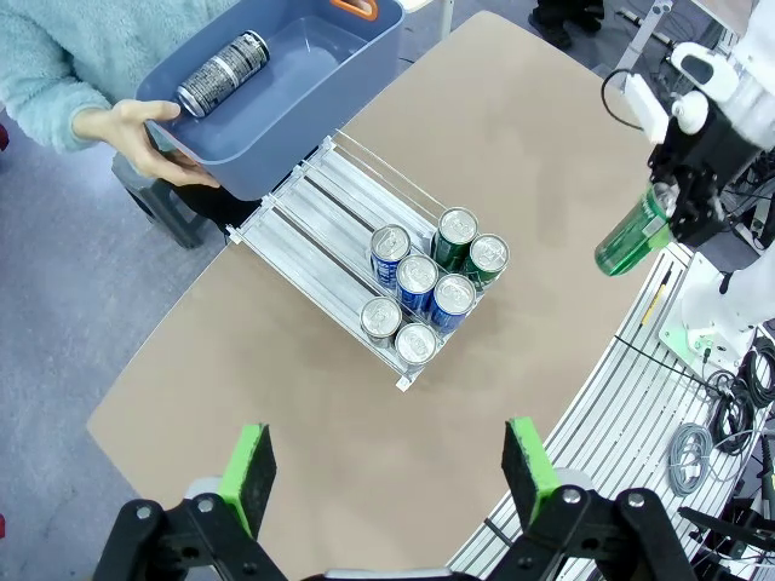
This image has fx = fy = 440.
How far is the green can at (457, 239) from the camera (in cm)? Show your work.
Real size ~ 4.4 cm
Edges: (437, 231), (469, 245)
Apparent size = sqrt((469 - 437)**2 + (245 - 231)**2) = 35 px
Distance from the camera = focal length * real size / apparent size = 440 * 4.4 / 35 = 55.3 cm
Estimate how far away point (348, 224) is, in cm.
69.5
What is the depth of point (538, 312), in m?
0.667
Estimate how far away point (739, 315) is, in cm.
63.2
